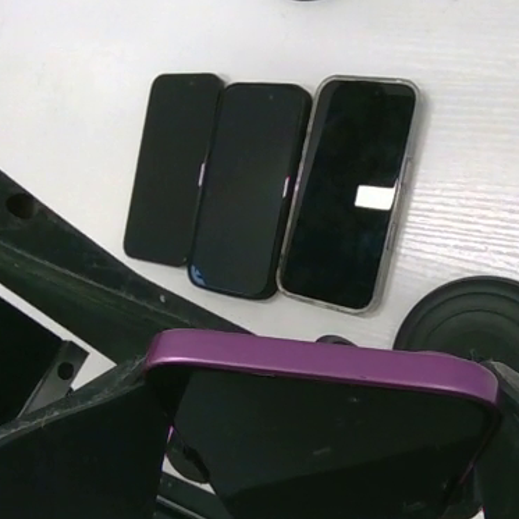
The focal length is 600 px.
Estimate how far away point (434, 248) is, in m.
0.373
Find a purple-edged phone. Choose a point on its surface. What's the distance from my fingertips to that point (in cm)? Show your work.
Where the fingertips would meet: at (320, 366), depth ≈ 14.9 cm
Purple-edged phone: at (337, 433), depth ≈ 12.1 cm
Ahead = object depth - fingertip depth = 12.1 - 14.9 = -2.8 cm
Right of the fingertips ≈ 0.4 cm
Down from the fingertips ≈ 1.0 cm
Distance = √(ahead² + right² + down²) = √((-2.8)² + 0.4² + 1.0²) = 3.0 cm
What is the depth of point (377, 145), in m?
0.385
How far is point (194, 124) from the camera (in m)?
0.451
